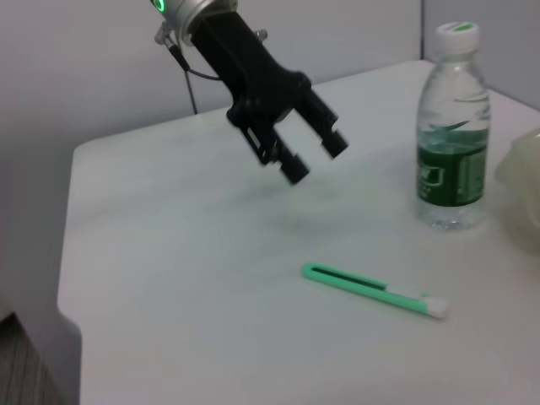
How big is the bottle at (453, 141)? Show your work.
Real size: about 18.0 cm
Opposite edges: (453, 23), (453, 229)
Size in the image = 229 - 23 = 206 px
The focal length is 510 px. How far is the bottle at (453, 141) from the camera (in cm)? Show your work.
Distance from the camera = focal length * real size / size in the image = 510 * 18.0 / 206 = 44.6 cm
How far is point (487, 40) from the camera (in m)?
0.719
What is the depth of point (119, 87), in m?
0.795
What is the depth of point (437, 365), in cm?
35.3
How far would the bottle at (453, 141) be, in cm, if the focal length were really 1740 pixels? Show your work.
Distance from the camera = focal length * real size / size in the image = 1740 * 18.0 / 206 = 152.0 cm
